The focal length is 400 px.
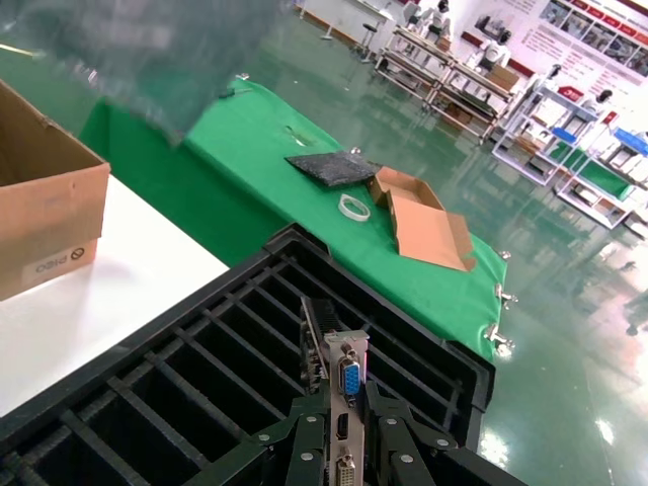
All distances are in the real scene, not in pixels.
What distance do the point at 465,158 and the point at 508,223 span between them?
1406 millimetres

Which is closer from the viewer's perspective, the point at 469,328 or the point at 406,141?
the point at 469,328

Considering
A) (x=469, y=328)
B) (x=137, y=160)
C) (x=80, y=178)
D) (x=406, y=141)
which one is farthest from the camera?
(x=406, y=141)

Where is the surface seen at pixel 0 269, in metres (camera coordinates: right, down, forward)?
(-0.355, 0.026, 0.427)

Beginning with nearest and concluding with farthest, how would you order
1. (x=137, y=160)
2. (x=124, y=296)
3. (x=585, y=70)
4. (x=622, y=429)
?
(x=124, y=296) < (x=137, y=160) < (x=622, y=429) < (x=585, y=70)

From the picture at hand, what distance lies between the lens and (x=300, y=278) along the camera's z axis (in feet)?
1.765

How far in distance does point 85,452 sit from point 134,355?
3.00 inches

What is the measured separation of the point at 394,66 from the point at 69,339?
6835 millimetres

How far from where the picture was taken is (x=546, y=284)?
11.151 feet

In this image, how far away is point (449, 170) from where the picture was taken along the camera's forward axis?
4.458m

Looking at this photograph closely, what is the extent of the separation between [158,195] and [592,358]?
3.055 metres

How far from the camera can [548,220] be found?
15.754 feet

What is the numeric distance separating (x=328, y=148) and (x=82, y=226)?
3.095 ft

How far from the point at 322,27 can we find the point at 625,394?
21.153ft

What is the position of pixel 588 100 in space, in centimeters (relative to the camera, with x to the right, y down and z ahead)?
(376.1, -207.8, 561.8)

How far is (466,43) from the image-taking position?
614.0 centimetres

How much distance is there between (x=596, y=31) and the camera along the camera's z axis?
18.020 feet

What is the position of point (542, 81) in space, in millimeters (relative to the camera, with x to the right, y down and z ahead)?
(3114, -2369, 5661)

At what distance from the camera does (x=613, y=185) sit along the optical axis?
544.3 centimetres

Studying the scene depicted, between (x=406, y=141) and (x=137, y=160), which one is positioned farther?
(x=406, y=141)

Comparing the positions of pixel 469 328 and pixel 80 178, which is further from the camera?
pixel 469 328

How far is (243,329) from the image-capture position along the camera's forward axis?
0.446m

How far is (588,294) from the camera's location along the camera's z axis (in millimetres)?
3658
